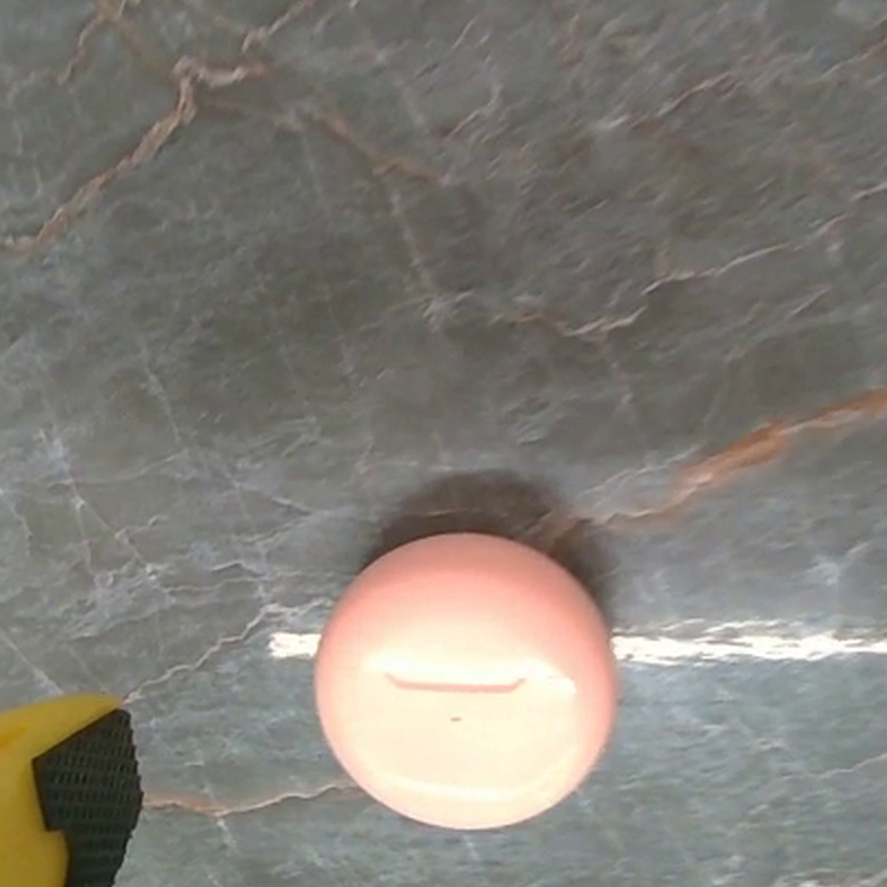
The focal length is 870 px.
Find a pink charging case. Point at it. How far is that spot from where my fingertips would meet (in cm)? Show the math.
Where the fingertips would meet: at (529, 738), depth ≈ 9.3 cm
Pink charging case: at (466, 679), depth ≈ 13.2 cm
Forward = object depth - fingertip depth = 13.2 - 9.3 = 3.9 cm
Right of the fingertips ≈ -0.9 cm
Down from the fingertips ≈ 0.6 cm
Total distance = √(forward² + right² + down²) = √(3.9² + (-0.9)² + 0.6²) = 4.0 cm
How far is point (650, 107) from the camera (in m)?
0.13
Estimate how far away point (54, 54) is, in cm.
13.8
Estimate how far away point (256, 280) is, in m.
0.14
